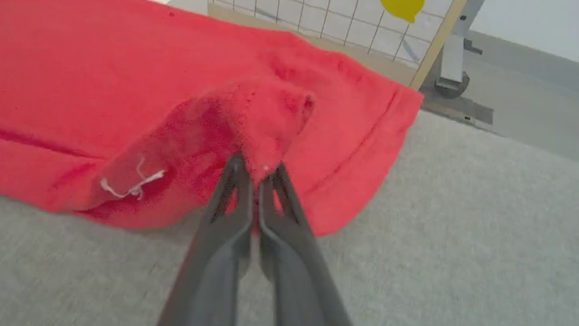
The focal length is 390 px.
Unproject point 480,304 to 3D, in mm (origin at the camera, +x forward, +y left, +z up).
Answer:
(186, -83, -61)

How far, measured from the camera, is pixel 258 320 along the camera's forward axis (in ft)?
0.521

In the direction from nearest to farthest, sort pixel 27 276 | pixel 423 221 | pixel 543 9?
pixel 27 276 → pixel 423 221 → pixel 543 9

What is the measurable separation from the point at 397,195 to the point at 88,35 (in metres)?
0.230

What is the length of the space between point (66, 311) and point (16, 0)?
9.90 inches

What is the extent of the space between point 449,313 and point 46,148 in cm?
20.6

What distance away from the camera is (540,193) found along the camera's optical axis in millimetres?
239

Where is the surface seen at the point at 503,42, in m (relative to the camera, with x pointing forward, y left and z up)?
(0.853, -0.447, 0.254)

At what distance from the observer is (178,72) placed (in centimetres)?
24.5

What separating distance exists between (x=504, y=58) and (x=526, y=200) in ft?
2.525

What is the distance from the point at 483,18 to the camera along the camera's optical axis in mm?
825

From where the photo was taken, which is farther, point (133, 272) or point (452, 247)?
point (452, 247)

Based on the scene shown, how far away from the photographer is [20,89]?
0.212 m

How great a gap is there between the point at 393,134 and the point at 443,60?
2.037ft

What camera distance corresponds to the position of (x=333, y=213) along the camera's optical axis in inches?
7.40

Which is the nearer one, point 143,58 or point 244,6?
point 143,58

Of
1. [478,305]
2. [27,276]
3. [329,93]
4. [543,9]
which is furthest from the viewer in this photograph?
[543,9]

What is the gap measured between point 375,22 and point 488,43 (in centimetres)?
30.8

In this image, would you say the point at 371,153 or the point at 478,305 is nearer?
the point at 478,305

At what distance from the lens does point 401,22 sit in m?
0.699

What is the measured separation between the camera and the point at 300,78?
254 millimetres

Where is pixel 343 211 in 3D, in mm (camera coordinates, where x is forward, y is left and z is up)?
(190, -25, -23)

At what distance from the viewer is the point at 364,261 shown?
18.7 cm
